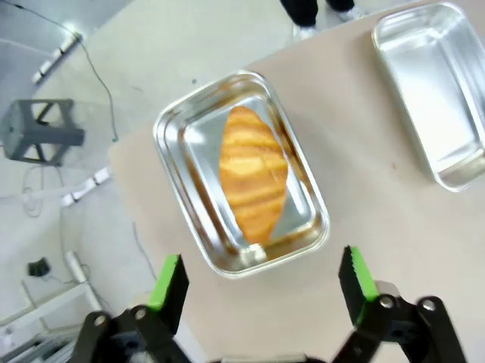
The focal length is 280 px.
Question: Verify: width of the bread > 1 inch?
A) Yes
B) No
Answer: A) Yes

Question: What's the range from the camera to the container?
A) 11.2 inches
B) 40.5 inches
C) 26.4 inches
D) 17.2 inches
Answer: A) 11.2 inches

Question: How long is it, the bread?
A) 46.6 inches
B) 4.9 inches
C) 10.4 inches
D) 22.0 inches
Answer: B) 4.9 inches

